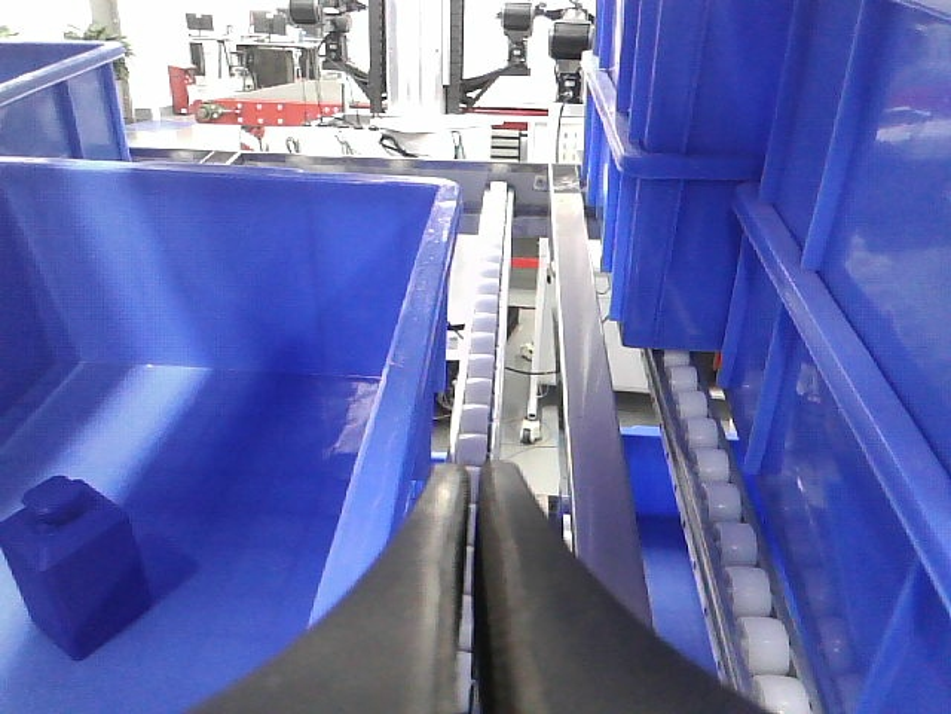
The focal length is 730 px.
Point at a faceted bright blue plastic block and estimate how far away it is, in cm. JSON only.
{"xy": [70, 551], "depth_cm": 35.4}
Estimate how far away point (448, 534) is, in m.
0.093
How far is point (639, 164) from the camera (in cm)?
54.2
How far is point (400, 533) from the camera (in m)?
0.094
